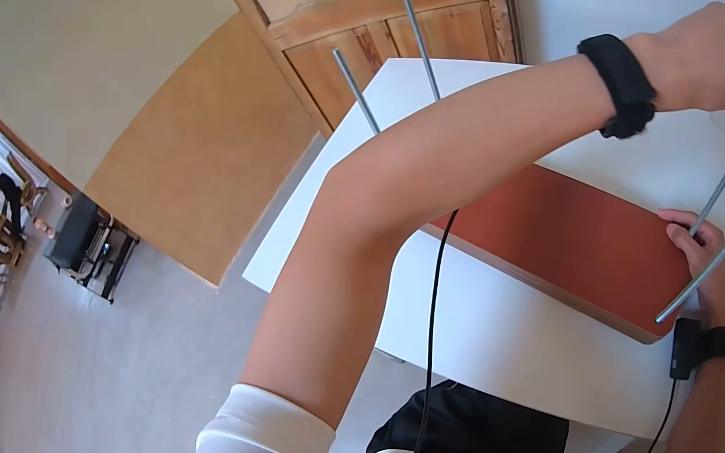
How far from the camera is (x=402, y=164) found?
0.209 meters

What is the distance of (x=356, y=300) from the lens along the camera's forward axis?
0.201 meters

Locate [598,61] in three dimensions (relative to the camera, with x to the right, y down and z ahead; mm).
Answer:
(130, -92, 153)

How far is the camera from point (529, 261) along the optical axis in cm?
38.7

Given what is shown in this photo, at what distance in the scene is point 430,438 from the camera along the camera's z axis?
0.517 meters

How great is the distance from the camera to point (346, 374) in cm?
19.7

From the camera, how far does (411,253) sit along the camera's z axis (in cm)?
46.9

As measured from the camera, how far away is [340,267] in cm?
20.2

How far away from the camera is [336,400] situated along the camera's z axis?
0.629ft

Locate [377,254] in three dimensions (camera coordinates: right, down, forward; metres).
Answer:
(0.009, 0.017, 0.217)

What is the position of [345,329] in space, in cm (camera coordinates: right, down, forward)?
(-1.0, 5.7, 19.4)

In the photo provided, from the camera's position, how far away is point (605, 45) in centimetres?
15.0
